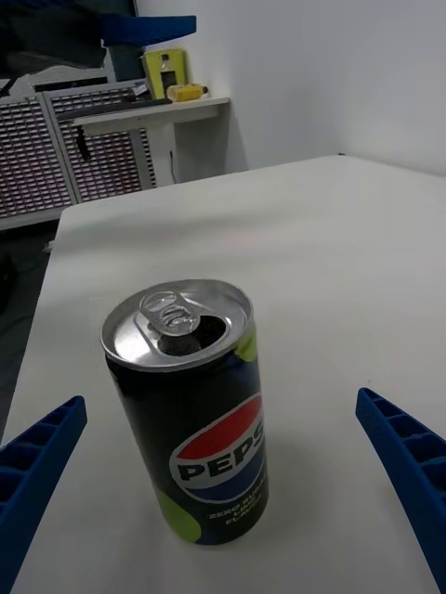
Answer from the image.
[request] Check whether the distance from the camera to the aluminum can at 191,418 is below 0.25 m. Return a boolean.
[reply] True
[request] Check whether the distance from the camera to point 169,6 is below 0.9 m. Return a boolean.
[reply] False
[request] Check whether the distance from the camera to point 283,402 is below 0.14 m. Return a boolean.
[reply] False
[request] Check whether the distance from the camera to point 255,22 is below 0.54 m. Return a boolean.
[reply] False
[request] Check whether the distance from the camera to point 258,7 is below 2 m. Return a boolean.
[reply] True
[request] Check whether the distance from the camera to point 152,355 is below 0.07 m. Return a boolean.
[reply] False
